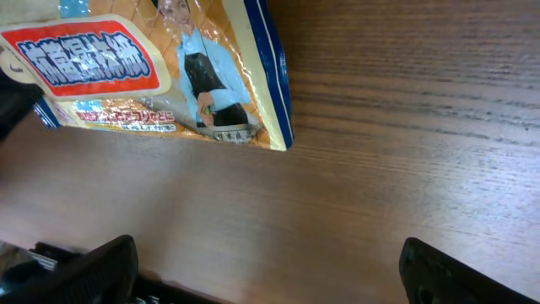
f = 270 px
Would you say point 231,27 lies more than 50 millimetres from where the camera is? Return a boolean. Answer: True
If you measured from the camera, would point 332,34 or point 135,179 be closer? Answer: Point 332,34
Give the 3D distance separating point 231,27 and point 106,221. Answer: 353 millimetres
